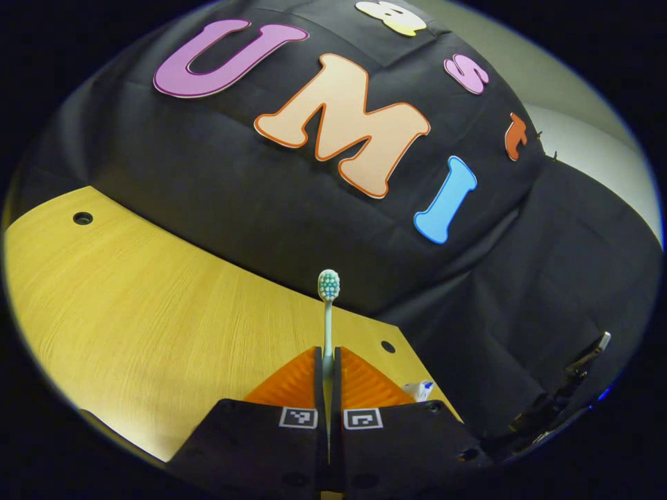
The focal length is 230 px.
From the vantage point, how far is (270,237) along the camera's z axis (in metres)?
0.510

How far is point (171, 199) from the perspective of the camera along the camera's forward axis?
390 mm

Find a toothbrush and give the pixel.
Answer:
(328, 312)

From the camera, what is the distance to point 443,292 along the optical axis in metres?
0.782

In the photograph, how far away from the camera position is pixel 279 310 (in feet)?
1.539

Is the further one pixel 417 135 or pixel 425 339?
pixel 425 339

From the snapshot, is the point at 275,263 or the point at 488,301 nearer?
the point at 275,263

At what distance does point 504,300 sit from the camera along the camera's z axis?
601 millimetres

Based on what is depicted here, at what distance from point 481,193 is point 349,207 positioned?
48.8cm

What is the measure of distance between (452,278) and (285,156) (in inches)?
29.27

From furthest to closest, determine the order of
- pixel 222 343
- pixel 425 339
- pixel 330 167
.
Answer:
1. pixel 425 339
2. pixel 330 167
3. pixel 222 343

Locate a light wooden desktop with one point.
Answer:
(130, 312)

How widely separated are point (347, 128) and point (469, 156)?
412 mm

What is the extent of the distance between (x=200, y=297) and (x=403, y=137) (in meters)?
0.608

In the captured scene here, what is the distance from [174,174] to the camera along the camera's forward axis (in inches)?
14.37

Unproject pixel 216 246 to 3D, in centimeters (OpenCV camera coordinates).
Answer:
(-28.0, -1.2, 48.0)

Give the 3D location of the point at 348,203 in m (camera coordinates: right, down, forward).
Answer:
(0.036, -0.127, 0.525)

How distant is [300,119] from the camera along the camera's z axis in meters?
0.392

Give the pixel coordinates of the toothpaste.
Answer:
(420, 390)

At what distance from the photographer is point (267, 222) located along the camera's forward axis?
489 millimetres
